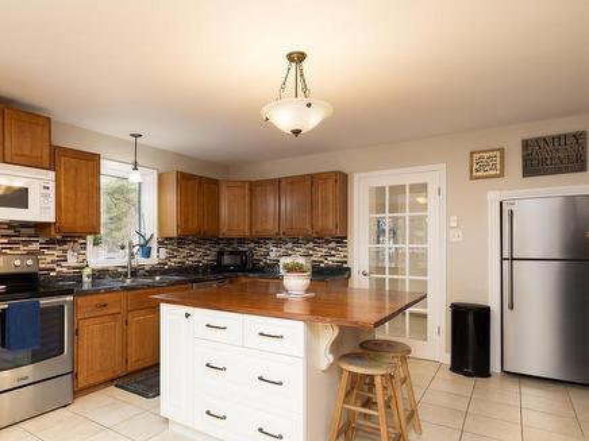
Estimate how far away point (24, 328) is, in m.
2.57
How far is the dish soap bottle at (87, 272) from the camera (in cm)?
363.0
